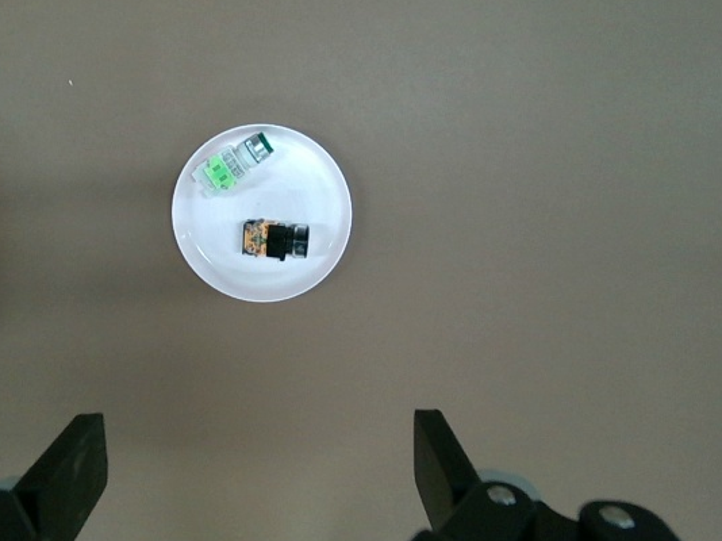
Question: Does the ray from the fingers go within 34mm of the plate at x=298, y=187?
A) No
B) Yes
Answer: A)

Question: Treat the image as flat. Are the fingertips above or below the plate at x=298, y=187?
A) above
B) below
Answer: B)

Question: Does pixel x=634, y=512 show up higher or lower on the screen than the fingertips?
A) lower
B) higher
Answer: A)

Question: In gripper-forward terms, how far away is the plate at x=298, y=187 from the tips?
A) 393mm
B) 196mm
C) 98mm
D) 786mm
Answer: A)

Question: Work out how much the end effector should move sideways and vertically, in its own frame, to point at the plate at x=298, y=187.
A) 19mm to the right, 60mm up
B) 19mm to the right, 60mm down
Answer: A)

